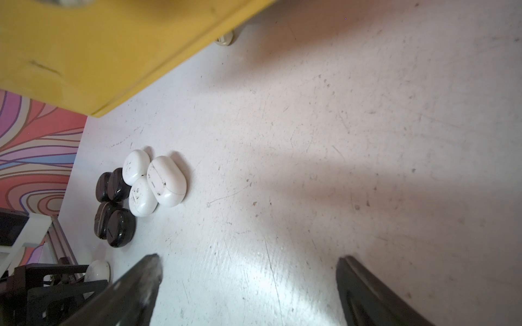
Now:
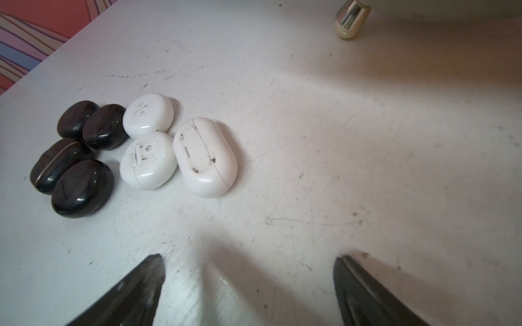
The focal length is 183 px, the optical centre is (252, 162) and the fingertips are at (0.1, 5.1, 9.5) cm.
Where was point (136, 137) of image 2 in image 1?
[132, 185]
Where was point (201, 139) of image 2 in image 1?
[157, 173]
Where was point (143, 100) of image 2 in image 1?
[128, 159]
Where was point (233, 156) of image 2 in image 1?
[179, 174]
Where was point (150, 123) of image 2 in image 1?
[136, 172]
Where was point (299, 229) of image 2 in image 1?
[223, 202]
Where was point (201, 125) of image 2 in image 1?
[156, 163]
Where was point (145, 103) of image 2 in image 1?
[129, 161]
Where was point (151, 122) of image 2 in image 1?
[136, 172]
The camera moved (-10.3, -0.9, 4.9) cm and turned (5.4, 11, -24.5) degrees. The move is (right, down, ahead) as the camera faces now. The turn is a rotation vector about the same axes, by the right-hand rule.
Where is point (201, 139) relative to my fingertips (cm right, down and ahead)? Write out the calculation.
In image 1: (157, 173)
Lens distortion: small
Without the rotation = (157, 173) rotated by (-5.4, -11, 24.5) degrees = (109, 139)
Parallax in x = 109 − 201 = -92 px
Pixels from centre = 109 − 252 = -143 px
Depth = (focal length × move right − pixels from centre × move ahead) ÷ parallax = (183 × (-10.3) − (-143) × 4.9) ÷ (-92) = (-1884.9 − (-700.7)) ÷ (-92) = -1184.2 ÷ (-92) = 12.9 cm
Right of the camera = (x − centre x) × depth ÷ focal length = (201 − 252) × 12.9 ÷ 183 = -3.6 cm
Down from the camera = (y − centre y) × depth ÷ focal length = (139 − 162) × 12.9 ÷ 183 = -1.6 cm
From the fingertips = (right, down, depth) − fingertips = (-3.6, -1.6, 12.9) − (0.1, 5.1, 9.5) = (-3.7, -6.7, 3.4) cm
Is that point where the fingertips would close? no
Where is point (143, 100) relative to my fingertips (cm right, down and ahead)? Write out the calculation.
In image 1: (128, 159)
Lens distortion: small
Without the rotation = (128, 159) rotated by (-5.4, -11, 24.5) degrees = (83, 109)
Parallax in x = 83 − 143 = -60 px
Pixels from centre = 83 − 252 = -169 px
Depth = (focal length × move right − pixels from centre × move ahead) ÷ parallax = (183 × (-10.3) − (-169) × 4.9) ÷ (-60) = (-1884.9 − (-828.1)) ÷ (-60) = -1056.8 ÷ (-60) = 17.6 cm
Right of the camera ≈ -10.5 cm
Down from the camera ≈ -5.5 cm
From the fingertips = (right, down, depth) − fingertips = (-10.5, -5.5, 17.6) − (0.1, 5.1, 9.5) = (-10.6, -10.6, 8.1) cm
Is that point where the fingertips would close? no
